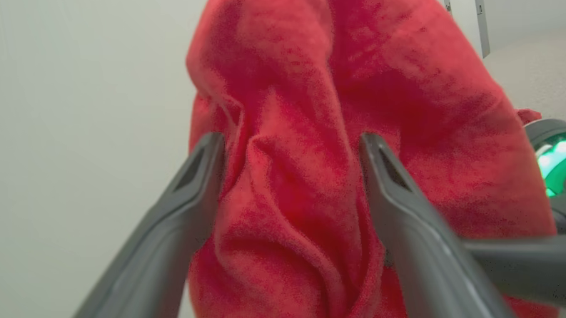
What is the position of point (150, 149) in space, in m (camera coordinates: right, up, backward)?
(-0.242, 0.019, -0.652)

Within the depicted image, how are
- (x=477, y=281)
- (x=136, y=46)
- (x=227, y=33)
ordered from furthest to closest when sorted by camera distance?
(x=136, y=46) > (x=227, y=33) > (x=477, y=281)

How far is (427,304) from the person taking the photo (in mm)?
64

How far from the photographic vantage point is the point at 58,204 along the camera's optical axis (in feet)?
1.872

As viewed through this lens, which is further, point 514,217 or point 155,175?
point 155,175

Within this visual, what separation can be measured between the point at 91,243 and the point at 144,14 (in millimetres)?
404

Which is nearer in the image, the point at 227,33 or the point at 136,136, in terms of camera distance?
the point at 227,33

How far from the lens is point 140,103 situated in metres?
0.629

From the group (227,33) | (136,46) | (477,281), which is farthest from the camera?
(136,46)

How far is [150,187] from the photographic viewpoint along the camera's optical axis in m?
0.663

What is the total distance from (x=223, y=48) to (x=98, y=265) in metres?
0.636

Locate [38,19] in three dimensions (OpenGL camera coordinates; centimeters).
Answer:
(-36.6, 20.8, -51.1)

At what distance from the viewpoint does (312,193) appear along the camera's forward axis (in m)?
0.101

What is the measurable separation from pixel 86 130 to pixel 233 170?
0.566m

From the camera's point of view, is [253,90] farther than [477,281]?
Yes

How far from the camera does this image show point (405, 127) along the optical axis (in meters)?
0.114

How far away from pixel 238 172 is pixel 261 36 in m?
0.041

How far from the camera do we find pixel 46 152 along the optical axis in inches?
21.59

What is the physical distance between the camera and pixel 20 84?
51.2 cm

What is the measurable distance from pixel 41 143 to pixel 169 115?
0.207m

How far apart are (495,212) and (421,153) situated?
3.0 centimetres

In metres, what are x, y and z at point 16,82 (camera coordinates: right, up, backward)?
(-0.387, 0.112, -0.508)

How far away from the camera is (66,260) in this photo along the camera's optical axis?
0.591 metres
